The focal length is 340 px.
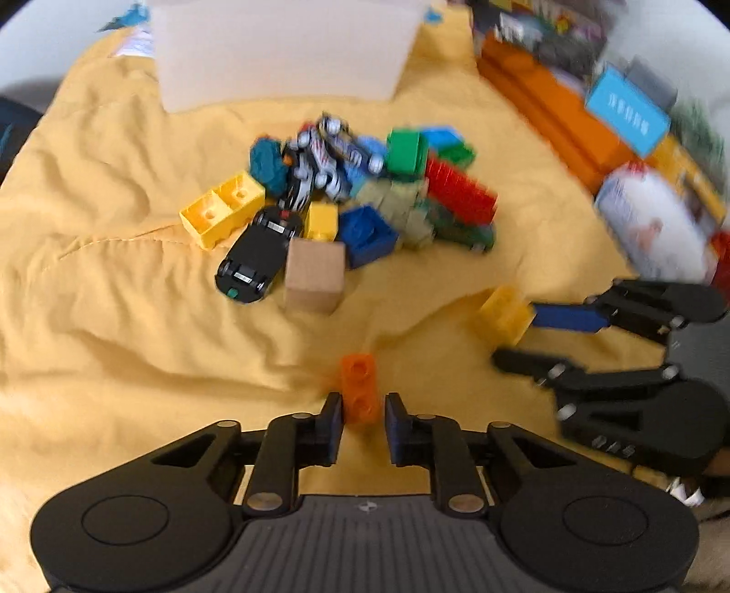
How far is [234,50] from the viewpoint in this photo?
0.206 m

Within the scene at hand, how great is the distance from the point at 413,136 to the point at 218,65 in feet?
0.627

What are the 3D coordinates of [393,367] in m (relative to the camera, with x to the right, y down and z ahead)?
(0.016, 0.024, 0.183)

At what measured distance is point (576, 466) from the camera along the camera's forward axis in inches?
2.57

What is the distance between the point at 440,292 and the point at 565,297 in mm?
115

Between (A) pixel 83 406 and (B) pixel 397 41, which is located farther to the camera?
(B) pixel 397 41

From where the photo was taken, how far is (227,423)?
95 millimetres

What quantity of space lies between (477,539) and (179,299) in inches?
7.04

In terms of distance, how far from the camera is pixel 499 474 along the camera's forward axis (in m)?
0.080

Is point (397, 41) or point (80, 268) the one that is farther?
point (397, 41)

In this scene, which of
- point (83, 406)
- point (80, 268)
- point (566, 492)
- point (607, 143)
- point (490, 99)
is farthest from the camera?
point (490, 99)

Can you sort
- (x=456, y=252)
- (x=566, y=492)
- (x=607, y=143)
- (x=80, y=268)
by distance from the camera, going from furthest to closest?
1. (x=607, y=143)
2. (x=456, y=252)
3. (x=80, y=268)
4. (x=566, y=492)

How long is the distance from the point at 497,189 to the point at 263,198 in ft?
0.675

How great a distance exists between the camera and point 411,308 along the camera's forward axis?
0.200 metres

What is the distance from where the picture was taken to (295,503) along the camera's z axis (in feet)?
0.201

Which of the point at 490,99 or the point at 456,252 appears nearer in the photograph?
the point at 456,252

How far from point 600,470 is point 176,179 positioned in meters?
0.281

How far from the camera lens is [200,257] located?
185 millimetres

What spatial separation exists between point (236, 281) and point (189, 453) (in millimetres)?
110

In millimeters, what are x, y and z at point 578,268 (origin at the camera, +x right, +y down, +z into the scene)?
(189, -49, 256)

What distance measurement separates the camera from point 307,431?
10.2 centimetres

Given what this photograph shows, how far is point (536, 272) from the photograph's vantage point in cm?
24.0

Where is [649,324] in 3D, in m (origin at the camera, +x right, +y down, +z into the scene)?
(0.163, 0.000, 0.144)
